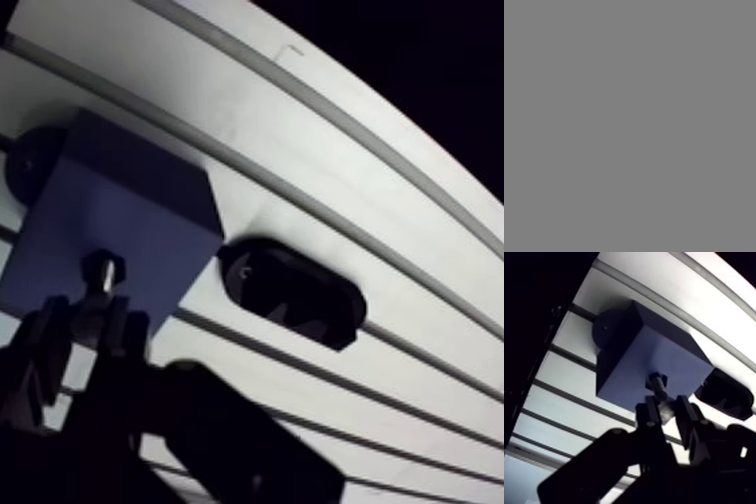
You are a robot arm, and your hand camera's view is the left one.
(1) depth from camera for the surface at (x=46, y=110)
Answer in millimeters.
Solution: 234 millimeters or so.
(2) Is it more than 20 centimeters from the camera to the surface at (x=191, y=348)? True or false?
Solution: true
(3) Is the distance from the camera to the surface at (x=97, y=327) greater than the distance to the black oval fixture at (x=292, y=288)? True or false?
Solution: false
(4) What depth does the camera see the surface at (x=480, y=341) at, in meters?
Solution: 0.383 meters from the camera.
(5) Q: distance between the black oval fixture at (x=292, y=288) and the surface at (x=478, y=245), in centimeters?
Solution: 14.3 centimeters
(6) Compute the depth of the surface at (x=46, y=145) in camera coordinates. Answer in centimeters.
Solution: 23.1 centimeters, roughly.
